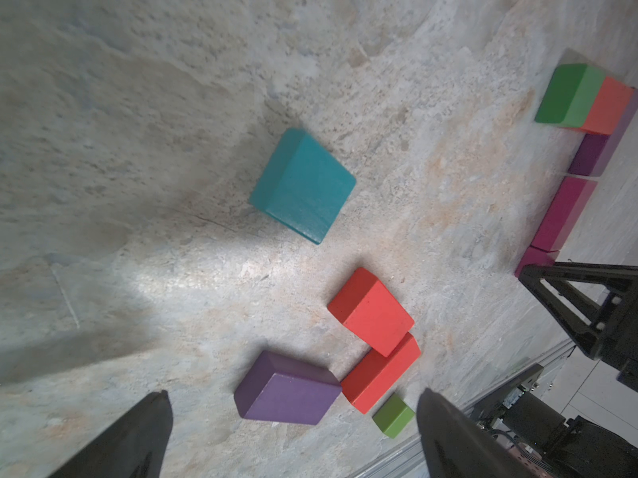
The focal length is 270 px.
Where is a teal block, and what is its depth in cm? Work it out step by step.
Pixel: (302, 187)
Opposite edges: (268, 162), (342, 206)
Apparent size = √((342 − 268)² + (206 − 162)²) = 86 px
Actual size ≈ 3.2 cm
Depth = focal length × actual size / apparent size = 270 × 3.2 / 86 = 10.0 cm
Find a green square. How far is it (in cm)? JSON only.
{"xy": [565, 95], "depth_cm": 15.9}
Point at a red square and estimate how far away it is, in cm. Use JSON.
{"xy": [606, 107], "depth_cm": 17.9}
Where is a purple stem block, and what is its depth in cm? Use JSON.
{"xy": [594, 153], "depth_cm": 21.3}
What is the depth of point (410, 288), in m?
0.18
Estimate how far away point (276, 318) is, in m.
0.13
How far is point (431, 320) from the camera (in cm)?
21.5
